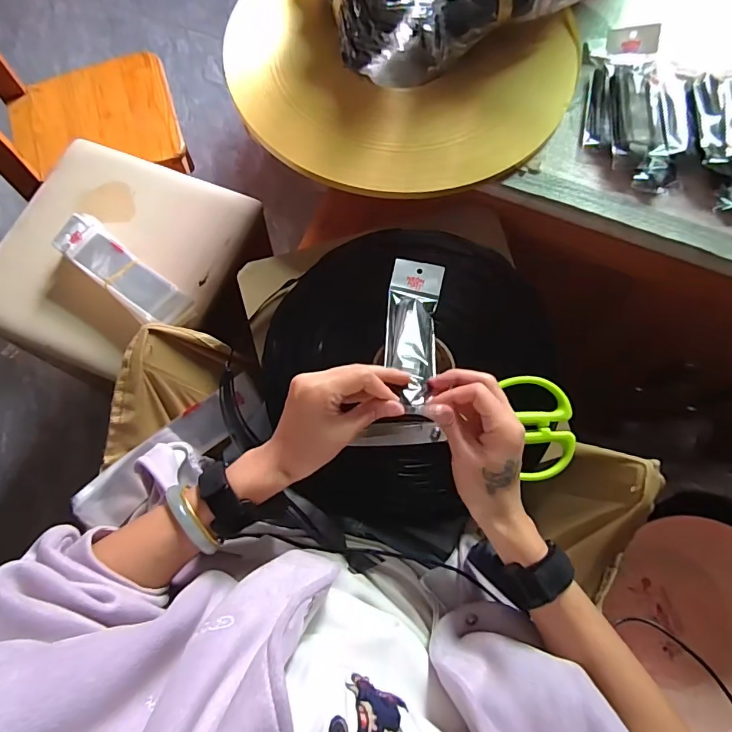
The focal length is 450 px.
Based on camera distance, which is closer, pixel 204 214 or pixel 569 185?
pixel 569 185

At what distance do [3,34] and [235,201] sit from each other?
3.892 feet

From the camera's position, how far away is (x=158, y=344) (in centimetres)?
45.4

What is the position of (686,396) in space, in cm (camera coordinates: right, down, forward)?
(48.3, 4.8, 71.5)

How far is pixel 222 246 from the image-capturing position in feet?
2.16

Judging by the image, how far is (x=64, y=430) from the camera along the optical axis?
3.008ft

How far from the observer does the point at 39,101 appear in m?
0.84

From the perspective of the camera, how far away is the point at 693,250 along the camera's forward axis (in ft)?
1.50

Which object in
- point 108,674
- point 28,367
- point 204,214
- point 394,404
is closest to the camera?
point 108,674

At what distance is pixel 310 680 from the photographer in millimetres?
254

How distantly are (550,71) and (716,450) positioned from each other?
627mm

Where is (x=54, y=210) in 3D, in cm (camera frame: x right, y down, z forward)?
(-45.7, -22.6, 64.3)

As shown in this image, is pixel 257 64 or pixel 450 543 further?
pixel 257 64

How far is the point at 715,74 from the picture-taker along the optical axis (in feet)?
1.69

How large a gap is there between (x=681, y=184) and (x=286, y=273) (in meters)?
0.41

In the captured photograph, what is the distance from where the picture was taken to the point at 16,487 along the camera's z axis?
87.3 cm

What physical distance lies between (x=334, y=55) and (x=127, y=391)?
0.43 m

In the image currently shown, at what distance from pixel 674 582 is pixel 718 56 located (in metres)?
0.64

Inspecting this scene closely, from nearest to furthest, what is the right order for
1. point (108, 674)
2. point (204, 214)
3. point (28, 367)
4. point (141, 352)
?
point (108, 674) → point (141, 352) → point (204, 214) → point (28, 367)

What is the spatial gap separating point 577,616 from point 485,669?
7.9 cm

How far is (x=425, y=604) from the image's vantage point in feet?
1.29

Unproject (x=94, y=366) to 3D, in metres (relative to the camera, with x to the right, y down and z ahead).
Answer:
(-0.394, 0.002, 0.631)

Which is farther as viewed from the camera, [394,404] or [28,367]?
[28,367]
